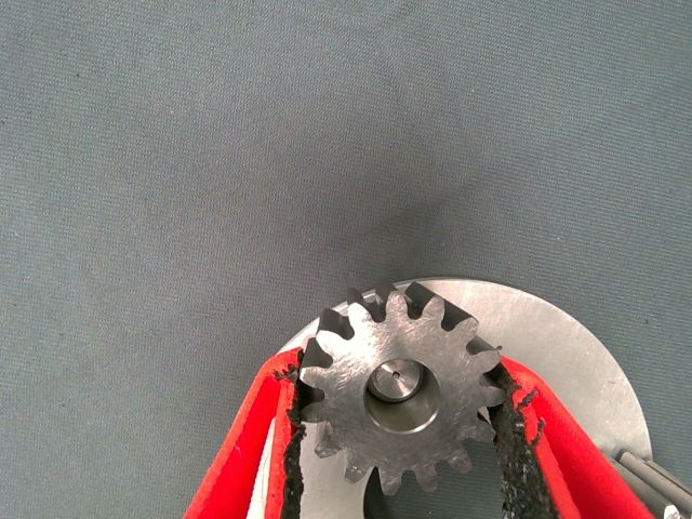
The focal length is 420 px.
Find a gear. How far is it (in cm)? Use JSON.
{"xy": [407, 394], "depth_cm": 9.1}
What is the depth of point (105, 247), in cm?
12.6
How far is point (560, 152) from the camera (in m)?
0.14
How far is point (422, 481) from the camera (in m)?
0.09
